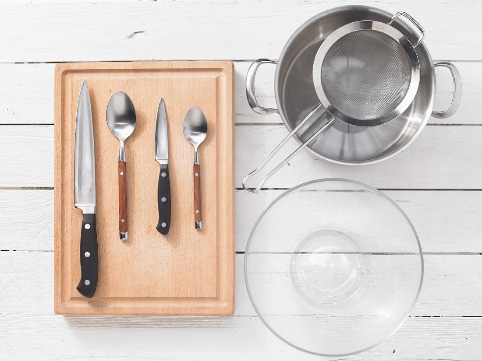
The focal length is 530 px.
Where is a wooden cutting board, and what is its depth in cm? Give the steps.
Location: (146, 250)
Edges: (148, 63), (150, 313)
Size in pixels = sqrt((150 - 148)**2 + (313 - 63)**2) = 250 px
Physical size ~ 37.8 cm
Distance from the camera = focal length * physical size / size in pixels = 530 * 37.8 / 250 = 80.1 cm
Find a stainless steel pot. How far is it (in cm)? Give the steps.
Location: (340, 131)
Edges: (249, 69), (450, 115)
Size in pixels = sqrt((450 - 249)**2 + (115 - 69)**2) = 206 px
Physical size ~ 30.0 cm
Distance from the camera = focal length * physical size / size in pixels = 530 * 30.0 / 206 = 77.2 cm
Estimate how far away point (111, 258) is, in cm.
80.3
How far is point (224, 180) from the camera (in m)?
0.80
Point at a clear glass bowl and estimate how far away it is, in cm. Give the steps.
Location: (334, 266)
Edges: (244, 261), (422, 272)
Size in pixels = sqrt((422 - 244)**2 + (272 - 261)**2) = 178 px
Physical size ~ 26.3 cm
Distance from the camera = focal length * physical size / size in pixels = 530 * 26.3 / 178 = 78.3 cm
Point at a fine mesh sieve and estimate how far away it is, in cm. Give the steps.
Location: (358, 80)
Edges: (244, 179), (420, 26)
Size in pixels = sqrt((420 - 244)**2 + (179 - 26)**2) = 233 px
Physical size ~ 33.1 cm
Distance from the camera = focal length * physical size / size in pixels = 530 * 33.1 / 233 = 75.3 cm
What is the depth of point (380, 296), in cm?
78.3
